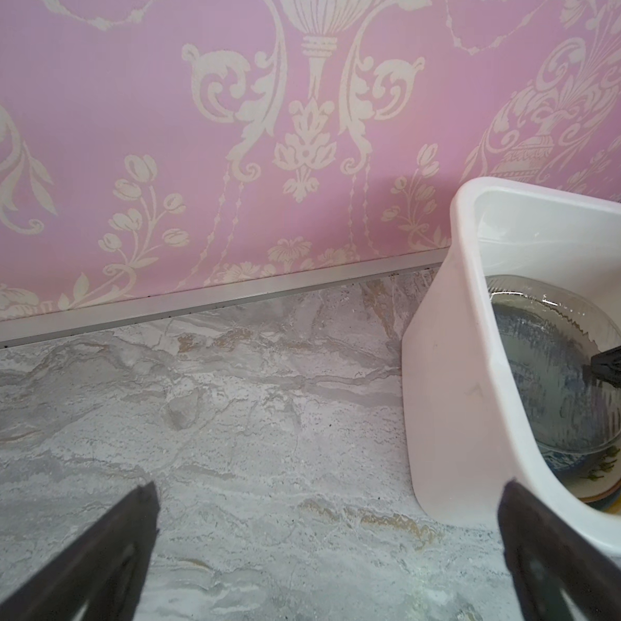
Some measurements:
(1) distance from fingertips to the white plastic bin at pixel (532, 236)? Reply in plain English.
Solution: Measured at the fingertips, my distance to the white plastic bin is 11.5 in.
